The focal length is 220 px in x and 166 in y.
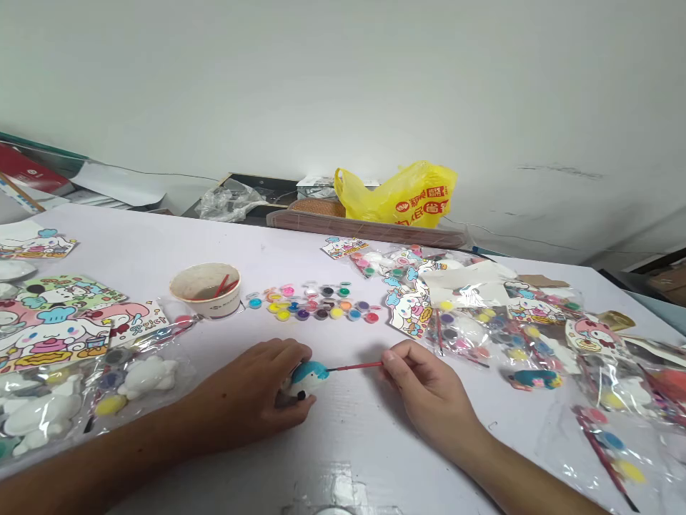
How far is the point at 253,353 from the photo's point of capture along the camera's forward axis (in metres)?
0.224

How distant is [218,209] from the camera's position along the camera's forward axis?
23.79 inches

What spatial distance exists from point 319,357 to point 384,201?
18.77 inches

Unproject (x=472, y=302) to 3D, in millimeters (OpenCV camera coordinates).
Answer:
(186, 85, 345)

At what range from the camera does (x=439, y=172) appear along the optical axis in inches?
22.42

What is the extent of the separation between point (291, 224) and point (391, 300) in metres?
0.275

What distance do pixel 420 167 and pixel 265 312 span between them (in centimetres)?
56.8

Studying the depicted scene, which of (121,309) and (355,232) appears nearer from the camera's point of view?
(121,309)

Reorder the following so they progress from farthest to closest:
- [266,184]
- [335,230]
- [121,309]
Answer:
[266,184] → [335,230] → [121,309]

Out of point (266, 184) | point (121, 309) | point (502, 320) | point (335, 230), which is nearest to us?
point (121, 309)

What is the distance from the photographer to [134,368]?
20.7 centimetres

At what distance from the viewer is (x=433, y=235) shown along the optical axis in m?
0.478

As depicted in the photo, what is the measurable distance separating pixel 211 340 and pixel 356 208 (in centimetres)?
48.5

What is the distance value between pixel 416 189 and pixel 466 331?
0.445 m

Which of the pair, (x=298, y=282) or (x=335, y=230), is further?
(x=335, y=230)

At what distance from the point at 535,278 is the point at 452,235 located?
0.186 meters

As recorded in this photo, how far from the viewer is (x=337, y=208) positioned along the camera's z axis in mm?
700

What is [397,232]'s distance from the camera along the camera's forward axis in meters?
0.471

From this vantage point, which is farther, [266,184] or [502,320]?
[266,184]

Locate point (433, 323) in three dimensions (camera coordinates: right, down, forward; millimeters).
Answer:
(131, 127, 344)

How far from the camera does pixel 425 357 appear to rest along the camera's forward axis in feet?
0.755

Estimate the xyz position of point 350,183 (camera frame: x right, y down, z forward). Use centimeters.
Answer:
(1.8, -25.8, 58.8)

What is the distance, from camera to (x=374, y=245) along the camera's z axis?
0.485 metres
